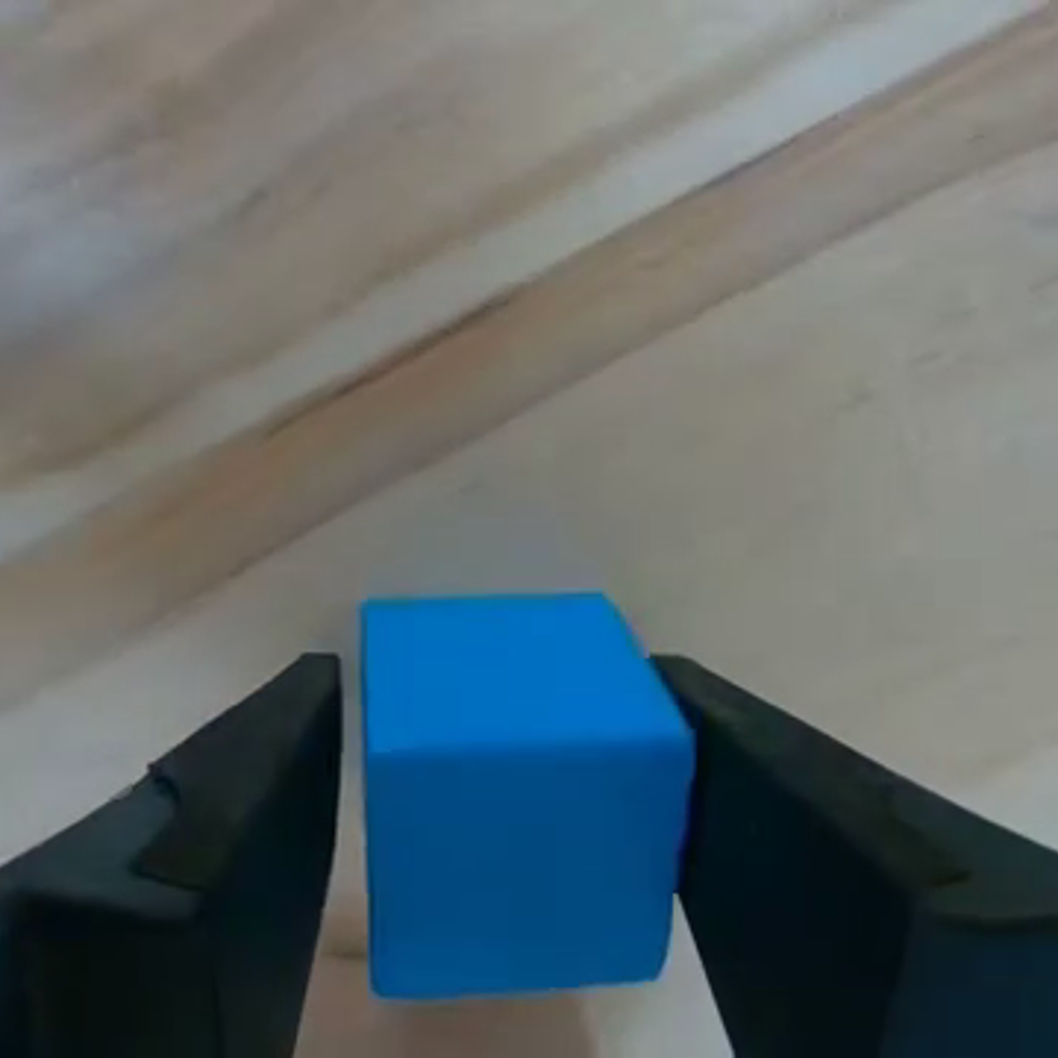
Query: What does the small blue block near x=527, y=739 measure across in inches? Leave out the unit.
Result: 1.2
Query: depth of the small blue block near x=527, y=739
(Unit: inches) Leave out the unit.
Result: 3.4
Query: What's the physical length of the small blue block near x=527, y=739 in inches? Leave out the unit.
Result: 1.7
